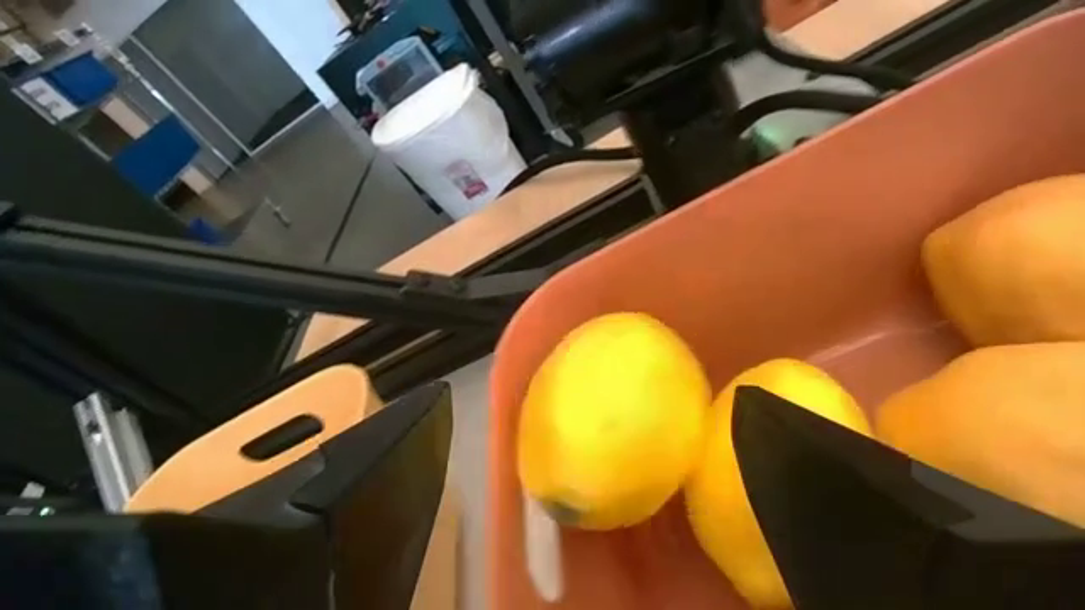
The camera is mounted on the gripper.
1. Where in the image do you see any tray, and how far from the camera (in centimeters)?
(712, 221), 17.3 centimeters
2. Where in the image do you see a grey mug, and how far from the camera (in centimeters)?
I don't see a grey mug.
